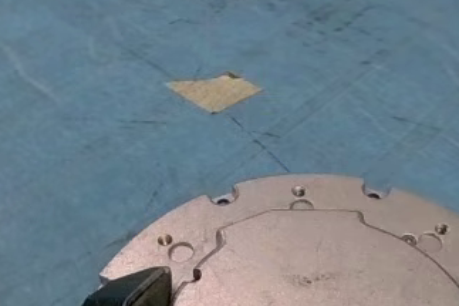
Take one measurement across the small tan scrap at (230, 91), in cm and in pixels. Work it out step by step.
Real size ≈ 2.8 cm
Endpoints: (186, 98), (259, 87)
Size in pixels = sqrt((259 - 186)^2 + (98 - 87)^2) = 74 px
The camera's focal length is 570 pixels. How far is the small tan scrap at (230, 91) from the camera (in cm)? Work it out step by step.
Distance = focal length * real size / size in pixels = 570 * 2.8 / 74 = 21.6 cm
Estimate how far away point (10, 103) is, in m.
0.207
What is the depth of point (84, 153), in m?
0.189
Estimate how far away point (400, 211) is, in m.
0.119
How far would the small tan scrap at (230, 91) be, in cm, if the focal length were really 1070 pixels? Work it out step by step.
Distance = focal length * real size / size in pixels = 1070 * 2.8 / 74 = 40.5 cm
